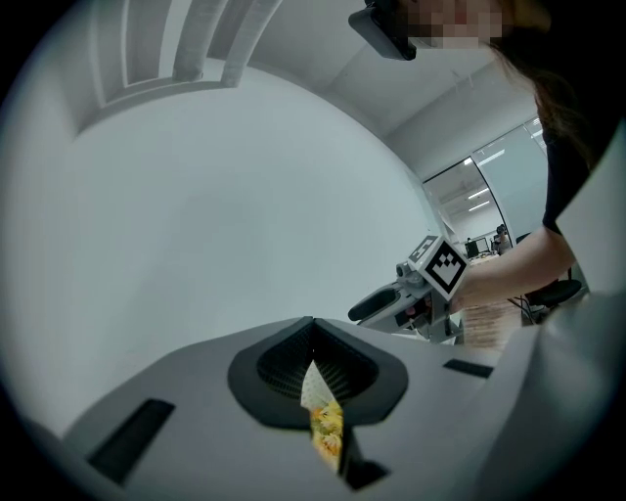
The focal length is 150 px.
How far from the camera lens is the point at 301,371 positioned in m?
0.087

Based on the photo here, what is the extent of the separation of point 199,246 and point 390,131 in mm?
3260

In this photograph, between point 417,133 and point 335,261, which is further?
point 417,133

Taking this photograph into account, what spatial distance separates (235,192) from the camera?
32.3 centimetres

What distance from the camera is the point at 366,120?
1866 mm

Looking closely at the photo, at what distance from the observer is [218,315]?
236 millimetres

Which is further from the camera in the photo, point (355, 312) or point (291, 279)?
point (291, 279)

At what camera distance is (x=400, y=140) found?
81.53 inches

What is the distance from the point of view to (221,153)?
32.8cm

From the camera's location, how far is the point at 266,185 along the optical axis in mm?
377

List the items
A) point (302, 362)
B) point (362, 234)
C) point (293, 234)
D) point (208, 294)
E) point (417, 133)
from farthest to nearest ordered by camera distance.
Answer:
point (417, 133) > point (362, 234) > point (293, 234) > point (208, 294) > point (302, 362)

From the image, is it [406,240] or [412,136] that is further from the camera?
[412,136]

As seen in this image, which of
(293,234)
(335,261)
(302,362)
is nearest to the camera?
(302,362)

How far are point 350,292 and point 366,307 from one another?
171 mm

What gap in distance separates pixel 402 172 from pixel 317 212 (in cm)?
141.3

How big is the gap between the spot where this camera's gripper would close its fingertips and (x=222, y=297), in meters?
0.232

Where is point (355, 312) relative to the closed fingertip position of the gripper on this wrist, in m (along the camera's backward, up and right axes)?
(-0.146, -0.066, 0.071)

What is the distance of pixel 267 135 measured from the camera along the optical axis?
0.440 metres

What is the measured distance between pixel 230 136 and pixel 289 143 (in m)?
0.213

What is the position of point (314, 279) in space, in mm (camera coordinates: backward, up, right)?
(-371, -79, 3)

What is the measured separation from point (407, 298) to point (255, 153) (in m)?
0.521

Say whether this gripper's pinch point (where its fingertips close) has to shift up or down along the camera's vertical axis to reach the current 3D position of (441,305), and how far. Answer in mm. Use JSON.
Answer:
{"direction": "down", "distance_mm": 27}

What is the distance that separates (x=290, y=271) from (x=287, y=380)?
0.274 metres

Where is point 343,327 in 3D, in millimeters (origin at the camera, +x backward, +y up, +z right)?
(-89, -52, 20)

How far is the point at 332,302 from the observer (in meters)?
0.376

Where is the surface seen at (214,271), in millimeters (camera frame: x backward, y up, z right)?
(-255, -45, -192)

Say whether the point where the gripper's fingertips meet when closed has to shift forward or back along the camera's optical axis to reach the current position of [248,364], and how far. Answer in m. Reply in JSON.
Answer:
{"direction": "back", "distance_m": 0.062}
